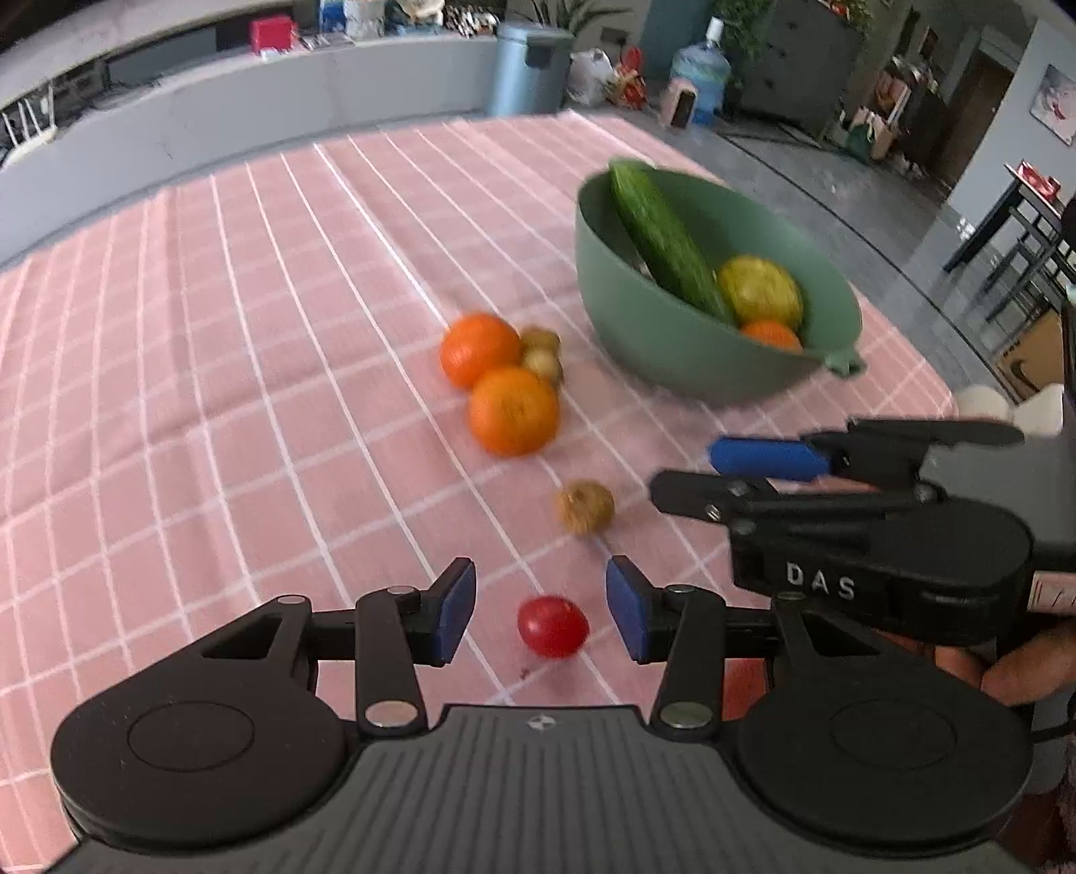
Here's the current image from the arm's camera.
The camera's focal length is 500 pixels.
With y growing downward, would a filter keeping objects whose y is greater than the y of the orange near (513, 414) keep the cherry tomato near (551, 623)? -> Yes
If this photo were printed on thin paper and viewed from the printed side, on which side would the pink checked cloth near (233, 417) be: right or left? -> Left
